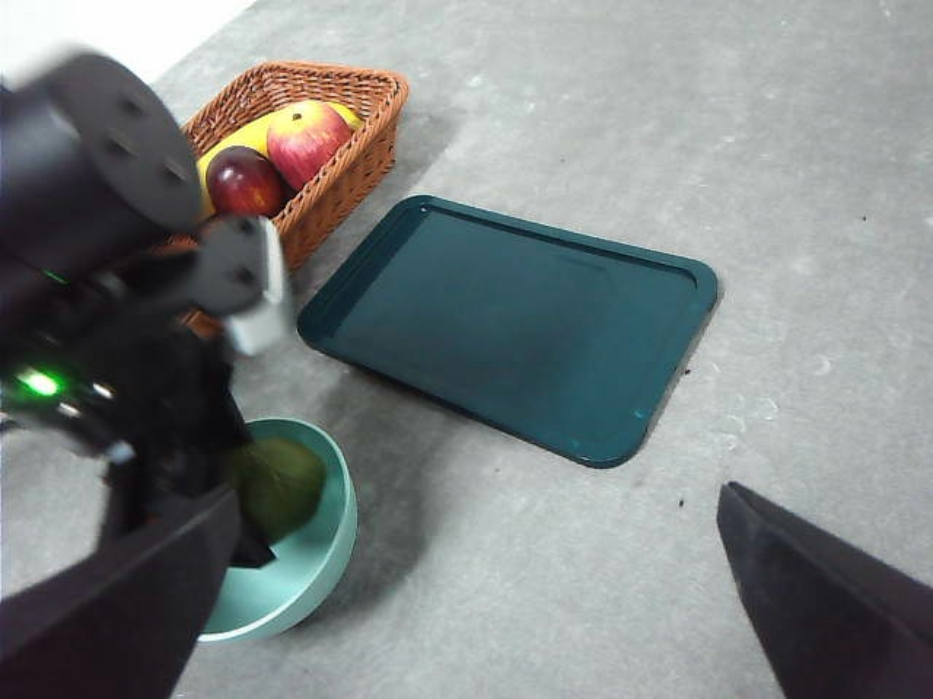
| the avocado at x=273, y=485 lateral position vs fingertips | left by 0.103m |
| the avocado at x=273, y=485 distance along gripper axis | 0.179m |
